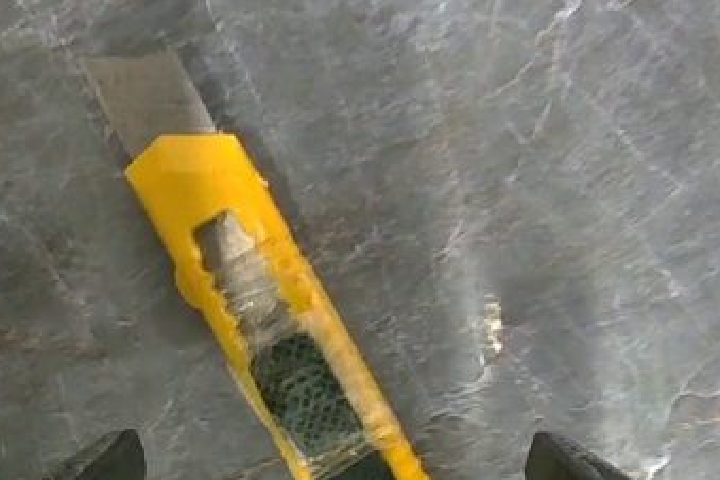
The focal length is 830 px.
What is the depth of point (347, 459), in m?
0.158
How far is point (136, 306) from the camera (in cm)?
17.0
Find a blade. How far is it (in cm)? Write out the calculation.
Location: (147, 94)
Opposite edges: (108, 116), (188, 76)
Apparent size = sqrt((188 - 108)^2 + (116 - 76)^2) = 89 px
Real size ≈ 1.8 cm
Distance = focal length * real size / apparent size = 830 * 1.8 / 89 = 16.8 cm
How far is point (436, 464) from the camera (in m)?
0.169
